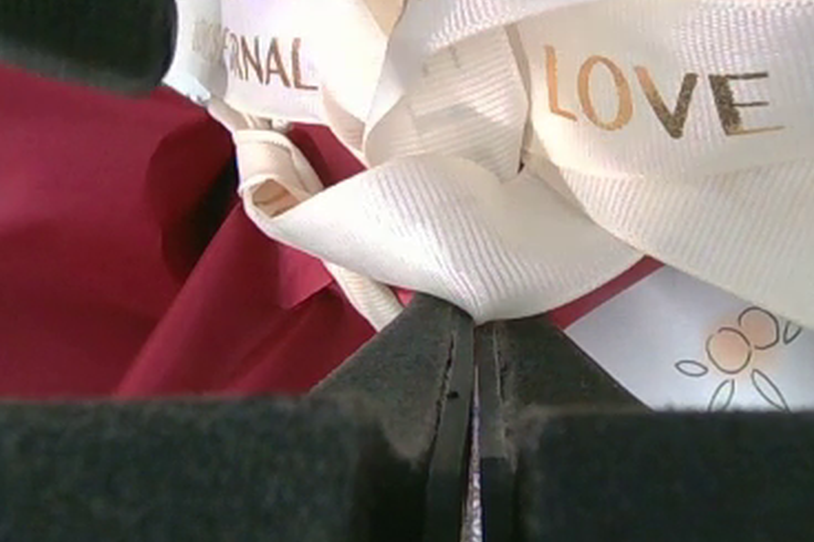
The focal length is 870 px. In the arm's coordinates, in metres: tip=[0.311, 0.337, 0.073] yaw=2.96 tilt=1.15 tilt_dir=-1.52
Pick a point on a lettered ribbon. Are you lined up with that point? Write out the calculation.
Lettered ribbon: pixel (562, 111)
Spot straight below the gripper: (480, 265)
Gap right in the image ~ 0.030 m
Gap up in the image ~ 0.016 m
Image right, in the arm's axes = (cos(yaw), sin(yaw)) = (cos(2.96), sin(2.96)) = (-0.984, 0.181)
Image up, in the arm's axes = (-sin(yaw), cos(yaw)) = (-0.181, -0.984)
Move = gap right * image right + gap up * image up = 0.030 * (-0.984, 0.181) + 0.016 * (-0.181, -0.984) = (-0.032, -0.010) m
Goal = tip + move = (0.311, 0.337) + (-0.032, -0.010) = (0.279, 0.327) m
Distance to move = sqrt((-0.032)**2 + (-0.010)**2) = 0.034 m
Lined up (within 0.02 m)? 0.034 >= 0.02, so no
